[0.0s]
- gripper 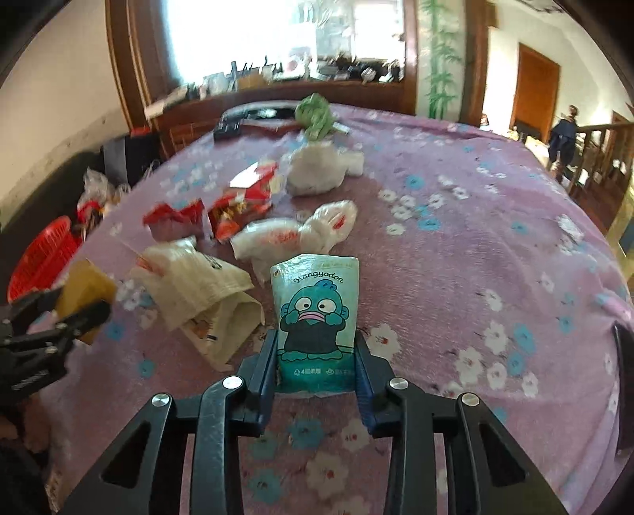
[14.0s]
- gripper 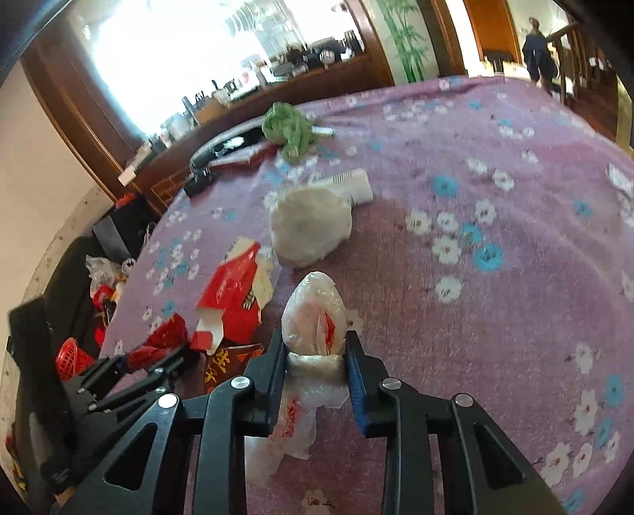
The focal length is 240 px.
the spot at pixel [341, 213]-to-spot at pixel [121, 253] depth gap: 30in
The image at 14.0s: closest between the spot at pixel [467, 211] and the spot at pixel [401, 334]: the spot at pixel [401, 334]
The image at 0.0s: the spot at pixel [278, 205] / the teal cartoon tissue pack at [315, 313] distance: 7in
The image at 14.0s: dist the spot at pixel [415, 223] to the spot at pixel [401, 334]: 4in
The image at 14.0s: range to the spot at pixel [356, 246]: 7in
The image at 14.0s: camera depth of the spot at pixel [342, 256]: 7in
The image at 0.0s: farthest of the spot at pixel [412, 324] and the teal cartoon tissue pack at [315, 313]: the spot at pixel [412, 324]
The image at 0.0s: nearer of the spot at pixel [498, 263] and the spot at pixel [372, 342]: the spot at pixel [372, 342]
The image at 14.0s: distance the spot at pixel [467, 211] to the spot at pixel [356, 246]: 4in
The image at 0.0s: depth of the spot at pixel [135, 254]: 9in
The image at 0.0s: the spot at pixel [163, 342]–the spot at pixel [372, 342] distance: 6in
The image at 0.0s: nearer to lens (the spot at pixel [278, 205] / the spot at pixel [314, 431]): the spot at pixel [314, 431]
